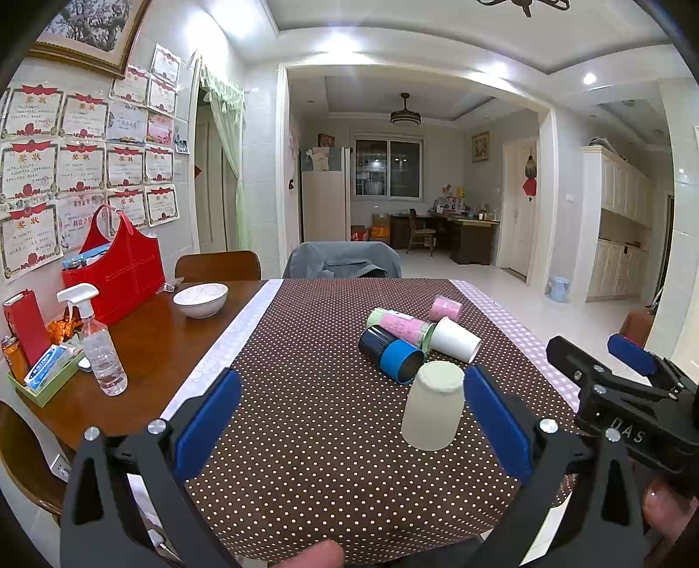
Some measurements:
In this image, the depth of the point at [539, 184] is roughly 259 cm.
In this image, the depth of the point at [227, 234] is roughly 231 cm.
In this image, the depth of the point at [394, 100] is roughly 342 cm.
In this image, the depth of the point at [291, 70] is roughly 197 cm.
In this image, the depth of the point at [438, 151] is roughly 461 cm.
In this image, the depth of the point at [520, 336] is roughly 56 cm.
